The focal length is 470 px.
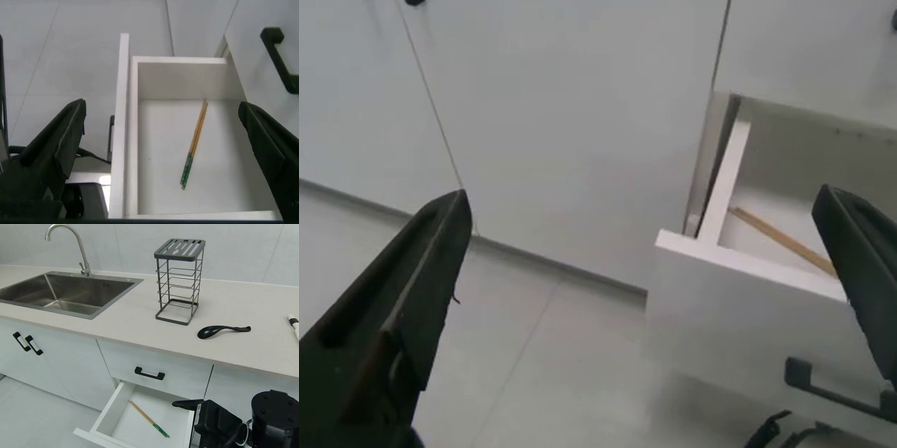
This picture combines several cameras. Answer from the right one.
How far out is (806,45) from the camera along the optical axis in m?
0.399

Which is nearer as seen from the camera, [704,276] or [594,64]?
[704,276]

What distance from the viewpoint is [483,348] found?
0.833 metres

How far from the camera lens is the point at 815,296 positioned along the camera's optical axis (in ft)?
1.091

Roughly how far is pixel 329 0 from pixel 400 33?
0.098m

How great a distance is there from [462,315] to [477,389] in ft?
0.476

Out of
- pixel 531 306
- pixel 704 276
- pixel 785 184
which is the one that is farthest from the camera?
pixel 531 306

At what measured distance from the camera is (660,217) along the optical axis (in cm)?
62.6

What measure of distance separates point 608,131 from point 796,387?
1.098 ft

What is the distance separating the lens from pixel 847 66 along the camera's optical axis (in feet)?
1.309

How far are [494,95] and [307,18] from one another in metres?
0.270

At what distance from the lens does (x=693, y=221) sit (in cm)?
61.5

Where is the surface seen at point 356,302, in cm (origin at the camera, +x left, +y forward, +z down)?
(4.5, 8.7, 1.5)

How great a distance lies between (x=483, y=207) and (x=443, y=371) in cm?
29.9

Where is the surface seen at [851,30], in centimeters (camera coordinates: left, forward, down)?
(-20.9, 37.7, -16.0)

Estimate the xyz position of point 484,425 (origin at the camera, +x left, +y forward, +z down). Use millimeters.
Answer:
(183, 755, 326)

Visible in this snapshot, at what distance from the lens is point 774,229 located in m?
0.564

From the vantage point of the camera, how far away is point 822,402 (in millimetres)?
421

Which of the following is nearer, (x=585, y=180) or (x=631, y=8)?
(x=631, y=8)

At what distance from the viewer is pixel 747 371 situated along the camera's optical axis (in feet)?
1.452

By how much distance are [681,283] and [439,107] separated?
427 mm

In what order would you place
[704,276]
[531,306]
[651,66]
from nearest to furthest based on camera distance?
[704,276] → [651,66] → [531,306]

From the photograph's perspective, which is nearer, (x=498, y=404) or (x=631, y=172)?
(x=631, y=172)
